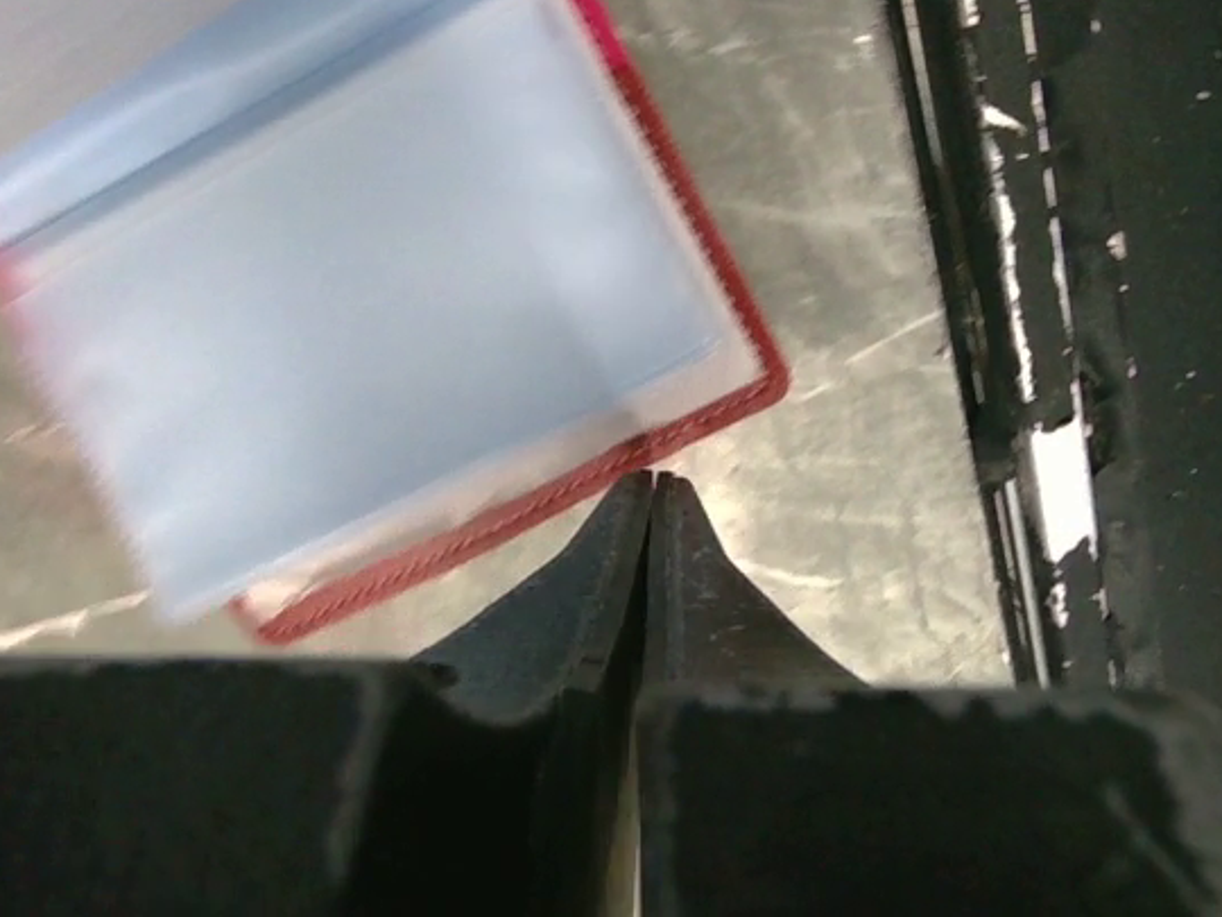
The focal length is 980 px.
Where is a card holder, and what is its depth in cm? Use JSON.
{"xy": [376, 295], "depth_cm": 14.7}
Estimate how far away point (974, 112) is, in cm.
15.5
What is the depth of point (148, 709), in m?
0.033
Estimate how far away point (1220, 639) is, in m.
0.202
